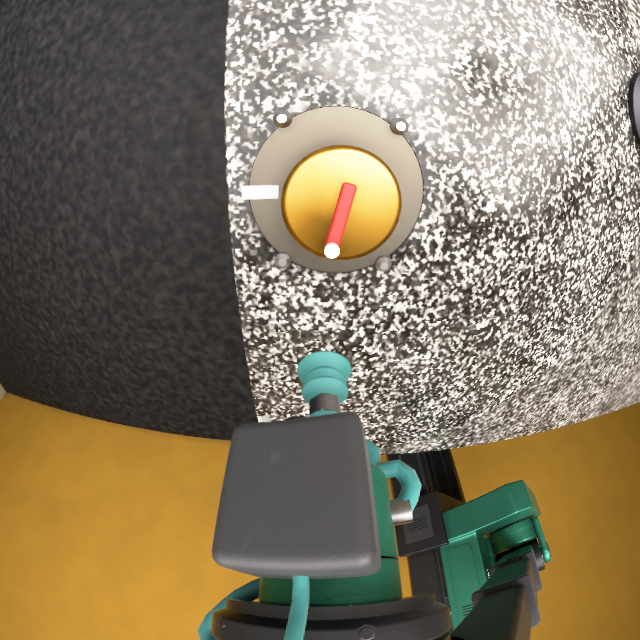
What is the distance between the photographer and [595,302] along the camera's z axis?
24.9 centimetres

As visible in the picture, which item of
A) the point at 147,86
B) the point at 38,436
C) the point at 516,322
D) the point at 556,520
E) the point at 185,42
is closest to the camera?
the point at 516,322

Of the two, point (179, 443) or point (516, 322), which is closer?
point (516, 322)

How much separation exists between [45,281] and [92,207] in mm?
635

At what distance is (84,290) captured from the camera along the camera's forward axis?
116.3 cm

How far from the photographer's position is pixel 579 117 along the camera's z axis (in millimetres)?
139

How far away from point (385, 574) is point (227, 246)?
1149 mm

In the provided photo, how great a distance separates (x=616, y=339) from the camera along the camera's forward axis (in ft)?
0.943

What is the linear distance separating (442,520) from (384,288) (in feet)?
2.406

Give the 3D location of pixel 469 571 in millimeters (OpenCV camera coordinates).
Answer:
(373, 627, 472)

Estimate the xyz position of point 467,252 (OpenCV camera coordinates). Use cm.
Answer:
(12.4, -5.7, 22.2)

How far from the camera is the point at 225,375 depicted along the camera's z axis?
4.873ft

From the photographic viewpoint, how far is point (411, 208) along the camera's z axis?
7.44 inches

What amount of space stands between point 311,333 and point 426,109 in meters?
0.210

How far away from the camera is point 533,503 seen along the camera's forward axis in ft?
1.779

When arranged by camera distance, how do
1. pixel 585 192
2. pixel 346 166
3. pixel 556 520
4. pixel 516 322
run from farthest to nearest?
1. pixel 556 520
2. pixel 516 322
3. pixel 585 192
4. pixel 346 166

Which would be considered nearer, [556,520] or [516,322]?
[516,322]

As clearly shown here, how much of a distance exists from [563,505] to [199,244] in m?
2.798

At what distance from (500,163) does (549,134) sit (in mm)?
62

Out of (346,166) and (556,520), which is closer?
(346,166)

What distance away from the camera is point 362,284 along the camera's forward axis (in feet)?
0.787

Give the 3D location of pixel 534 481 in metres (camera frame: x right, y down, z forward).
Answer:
(1.576, 1.187, 1.520)

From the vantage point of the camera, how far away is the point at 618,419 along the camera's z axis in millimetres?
1813
